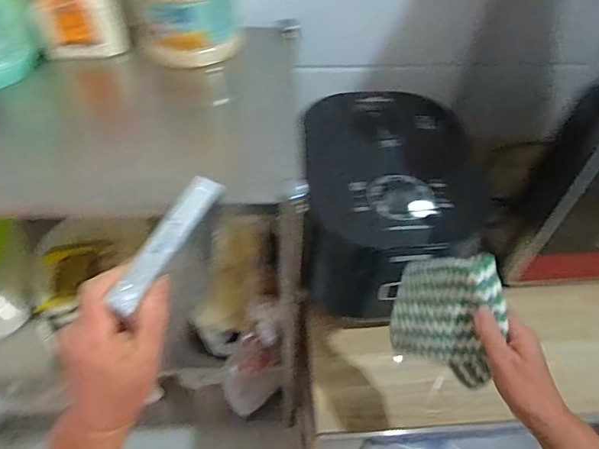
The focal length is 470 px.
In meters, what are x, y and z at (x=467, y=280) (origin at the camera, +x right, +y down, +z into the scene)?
(0.155, 0.052, 0.434)

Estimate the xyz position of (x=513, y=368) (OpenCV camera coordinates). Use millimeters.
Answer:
(187, 126, 410)

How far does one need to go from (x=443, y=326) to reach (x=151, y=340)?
280 mm

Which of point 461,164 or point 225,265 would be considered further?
point 225,265

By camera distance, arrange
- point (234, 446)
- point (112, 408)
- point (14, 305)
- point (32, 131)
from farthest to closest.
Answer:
point (234, 446) → point (14, 305) → point (32, 131) → point (112, 408)

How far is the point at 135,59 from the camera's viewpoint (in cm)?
74.7

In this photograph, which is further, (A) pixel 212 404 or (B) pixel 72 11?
(A) pixel 212 404

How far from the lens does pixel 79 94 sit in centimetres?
74.7

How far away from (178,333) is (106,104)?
1.483ft

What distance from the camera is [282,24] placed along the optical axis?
2.452 feet

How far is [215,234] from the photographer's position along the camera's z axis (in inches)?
37.46

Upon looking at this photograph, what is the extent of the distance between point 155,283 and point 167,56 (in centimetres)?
50.3

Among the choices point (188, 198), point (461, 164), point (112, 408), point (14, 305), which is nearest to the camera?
point (112, 408)

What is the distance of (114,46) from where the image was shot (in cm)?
71.8

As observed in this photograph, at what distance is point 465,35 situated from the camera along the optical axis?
2.703 ft

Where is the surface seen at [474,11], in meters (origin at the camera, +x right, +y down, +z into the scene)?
(0.296, -0.361, 0.796)

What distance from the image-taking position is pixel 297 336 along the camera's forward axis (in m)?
0.814

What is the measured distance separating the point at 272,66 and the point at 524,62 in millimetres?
420

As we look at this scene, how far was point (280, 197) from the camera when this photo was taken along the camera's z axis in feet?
1.791

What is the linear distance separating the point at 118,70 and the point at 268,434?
931 millimetres

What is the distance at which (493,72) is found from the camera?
84.0cm

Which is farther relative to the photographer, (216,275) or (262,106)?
(216,275)

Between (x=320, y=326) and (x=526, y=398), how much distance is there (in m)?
0.407
